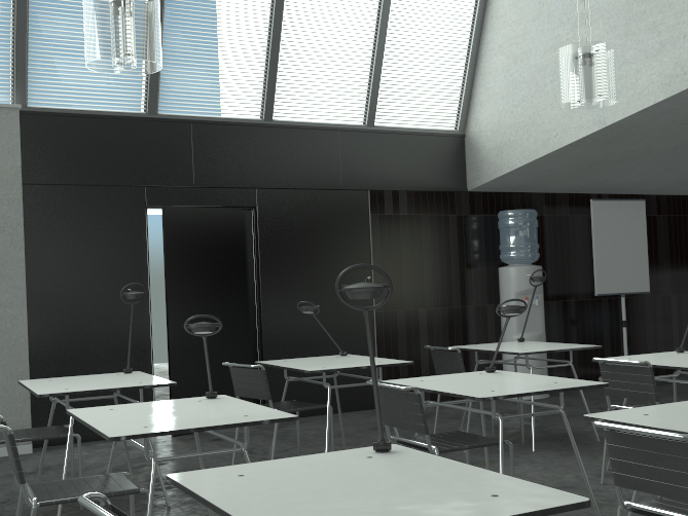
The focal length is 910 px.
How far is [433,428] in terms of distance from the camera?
7.02 metres

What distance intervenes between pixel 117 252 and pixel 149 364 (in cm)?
92

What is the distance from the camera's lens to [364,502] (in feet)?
6.74

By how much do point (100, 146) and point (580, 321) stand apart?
16.4ft

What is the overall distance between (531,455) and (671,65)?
9.66 feet

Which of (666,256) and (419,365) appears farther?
(666,256)

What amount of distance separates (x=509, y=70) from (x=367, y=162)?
151 cm

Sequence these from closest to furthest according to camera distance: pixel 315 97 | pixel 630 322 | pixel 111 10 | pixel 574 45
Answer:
pixel 111 10 → pixel 574 45 → pixel 315 97 → pixel 630 322

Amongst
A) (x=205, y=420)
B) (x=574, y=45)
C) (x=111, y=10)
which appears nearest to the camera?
(x=205, y=420)

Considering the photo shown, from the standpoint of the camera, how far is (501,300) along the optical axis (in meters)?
8.56

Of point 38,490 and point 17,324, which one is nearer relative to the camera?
point 38,490

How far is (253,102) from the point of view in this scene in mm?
7801

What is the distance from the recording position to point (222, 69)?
24.9 feet

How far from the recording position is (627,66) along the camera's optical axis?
22.3 ft

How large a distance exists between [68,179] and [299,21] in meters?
2.33

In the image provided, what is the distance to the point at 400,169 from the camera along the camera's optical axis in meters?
8.40

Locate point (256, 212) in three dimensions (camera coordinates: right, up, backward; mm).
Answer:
(-739, 388, -7787)

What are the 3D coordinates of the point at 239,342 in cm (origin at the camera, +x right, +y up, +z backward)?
(-87, -71, -765)

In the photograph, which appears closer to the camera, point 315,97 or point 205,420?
point 205,420

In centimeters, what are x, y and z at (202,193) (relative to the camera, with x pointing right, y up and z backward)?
(-116, 53, -757)

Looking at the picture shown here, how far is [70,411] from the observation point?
3874 mm

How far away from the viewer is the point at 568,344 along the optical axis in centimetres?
636

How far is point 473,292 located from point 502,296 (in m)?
0.30
